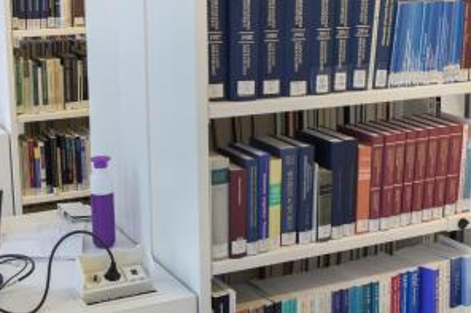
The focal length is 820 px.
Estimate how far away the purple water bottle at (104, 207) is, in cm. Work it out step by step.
Endpoints: (100, 155), (104, 248)
Real size: about 28.7 cm
Size in pixels = sqrt((104 - 100)^2 + (248 - 155)^2) = 93 px
Distance = focal length * real size / size in pixels = 820 * 28.7 / 93 = 253.1 cm
